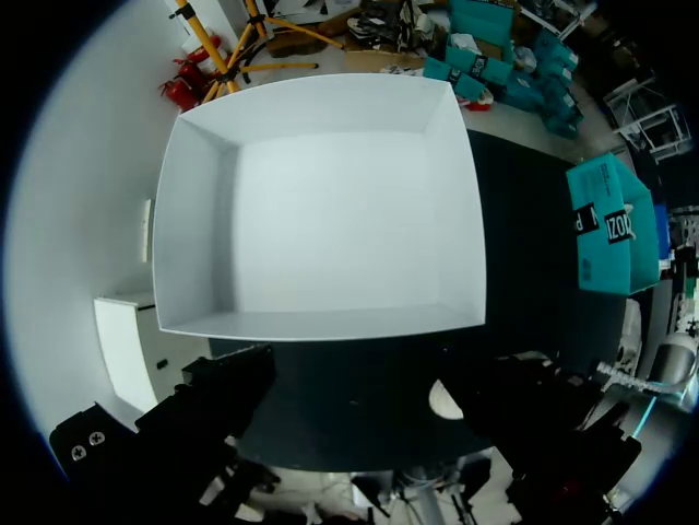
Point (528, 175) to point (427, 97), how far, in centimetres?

27.9 cm.

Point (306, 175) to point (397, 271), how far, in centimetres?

20.7 cm.

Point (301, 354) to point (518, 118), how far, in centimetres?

186.4 cm.

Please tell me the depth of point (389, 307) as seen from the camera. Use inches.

13.6 in.

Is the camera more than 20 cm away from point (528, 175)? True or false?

True.

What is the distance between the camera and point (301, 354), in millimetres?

345 mm.

